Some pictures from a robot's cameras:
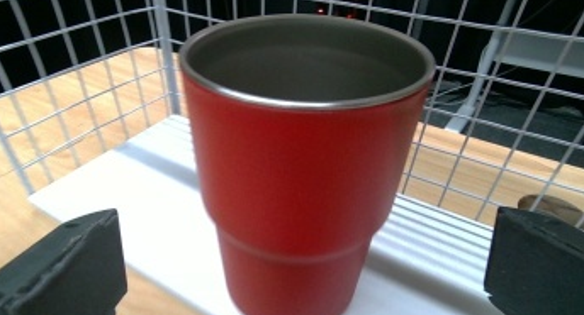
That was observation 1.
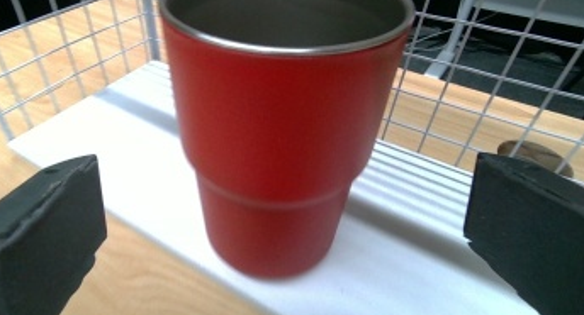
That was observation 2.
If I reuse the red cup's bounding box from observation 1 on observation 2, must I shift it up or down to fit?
up
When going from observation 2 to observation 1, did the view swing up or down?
up
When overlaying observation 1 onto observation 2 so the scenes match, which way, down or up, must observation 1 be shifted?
up
